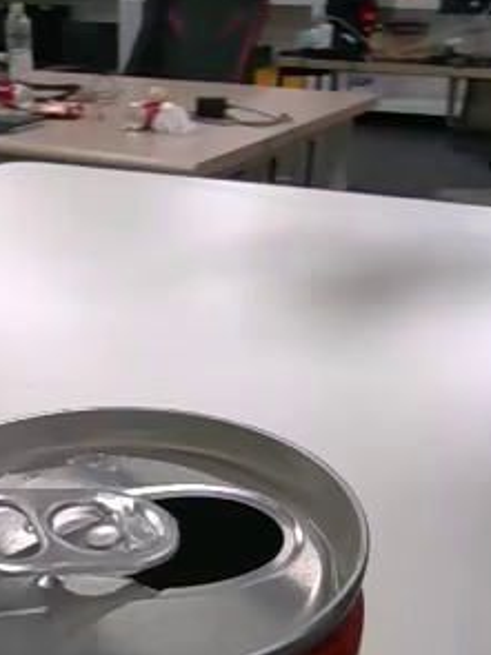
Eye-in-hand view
Q: Estimate the true distance between pixel (x=156, y=205) and pixel (x=343, y=7). Round it. Don't use digits.
A: Ten feet.
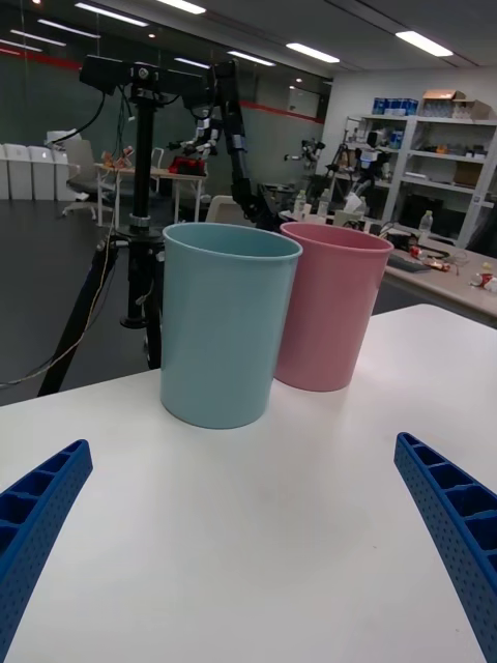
Q: Estimate the true distance between pixel (x=465, y=350) and pixel (x=50, y=102). Round it. Don't use digits.
A: Twenty-three feet.
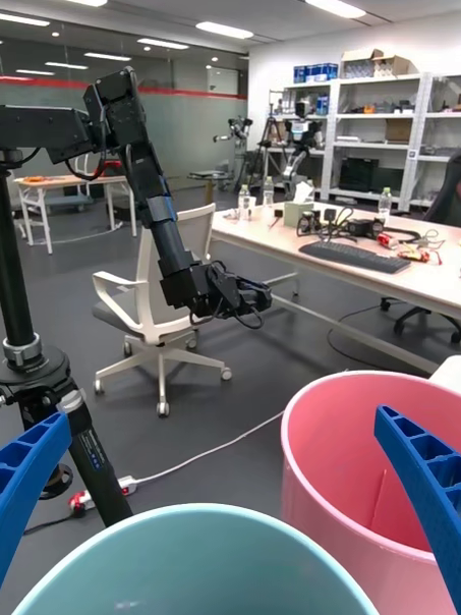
Q: Estimate the true distance between pixel (x=117, y=113) and pixel (x=140, y=361). Round it. Don't use digits.
A: Six feet.
